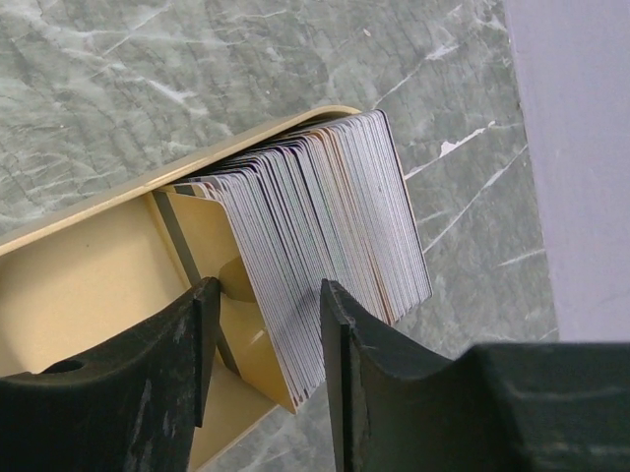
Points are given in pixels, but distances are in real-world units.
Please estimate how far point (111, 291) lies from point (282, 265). 2.8 inches
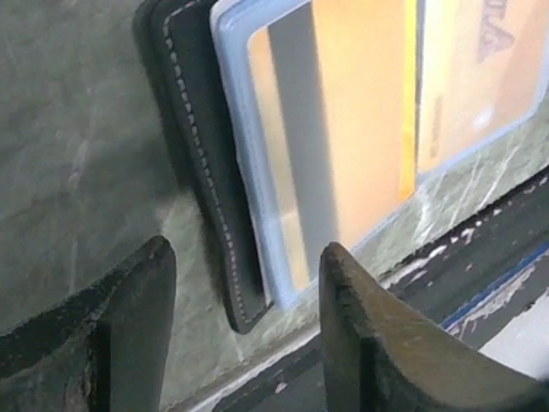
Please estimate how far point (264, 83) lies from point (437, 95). 2.9 inches
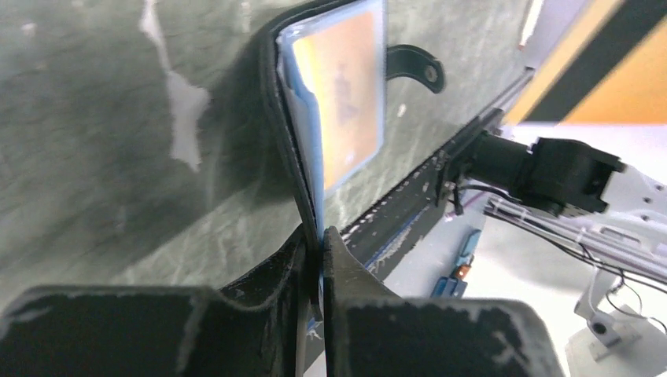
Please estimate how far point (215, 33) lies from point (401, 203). 9.8 inches
